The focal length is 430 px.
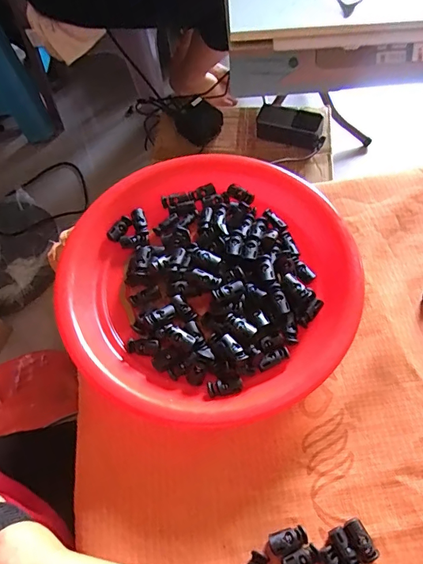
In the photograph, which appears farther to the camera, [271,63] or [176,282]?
[271,63]

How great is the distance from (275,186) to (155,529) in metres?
0.312

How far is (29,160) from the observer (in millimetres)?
1247

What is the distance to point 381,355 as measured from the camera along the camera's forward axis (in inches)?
14.44

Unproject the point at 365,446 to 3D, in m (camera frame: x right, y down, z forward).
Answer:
(0.122, 0.130, 0.338)

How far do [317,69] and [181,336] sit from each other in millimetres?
548

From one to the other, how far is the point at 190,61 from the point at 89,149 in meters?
0.377

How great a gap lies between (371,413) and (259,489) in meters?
0.109

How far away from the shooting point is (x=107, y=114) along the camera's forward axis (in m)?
1.287

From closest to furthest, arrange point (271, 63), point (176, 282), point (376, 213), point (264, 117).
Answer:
point (176, 282) → point (376, 213) → point (271, 63) → point (264, 117)

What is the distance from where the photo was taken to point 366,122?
43.97 inches

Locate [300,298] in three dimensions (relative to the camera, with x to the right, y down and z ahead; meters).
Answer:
(0.076, 0.015, 0.367)

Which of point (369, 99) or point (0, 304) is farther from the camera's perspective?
point (369, 99)

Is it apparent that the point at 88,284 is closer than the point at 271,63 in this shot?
Yes

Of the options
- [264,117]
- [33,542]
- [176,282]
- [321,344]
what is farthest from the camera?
[264,117]

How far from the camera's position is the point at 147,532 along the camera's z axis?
31.2 cm

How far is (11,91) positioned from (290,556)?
137.0 centimetres

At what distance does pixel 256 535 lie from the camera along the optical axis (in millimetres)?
310

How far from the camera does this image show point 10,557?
22.2 centimetres

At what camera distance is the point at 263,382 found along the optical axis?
1.129 ft

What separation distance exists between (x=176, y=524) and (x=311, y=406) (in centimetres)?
13.8

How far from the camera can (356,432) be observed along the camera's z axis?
342mm

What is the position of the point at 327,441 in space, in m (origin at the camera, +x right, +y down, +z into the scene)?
(0.092, 0.127, 0.339)
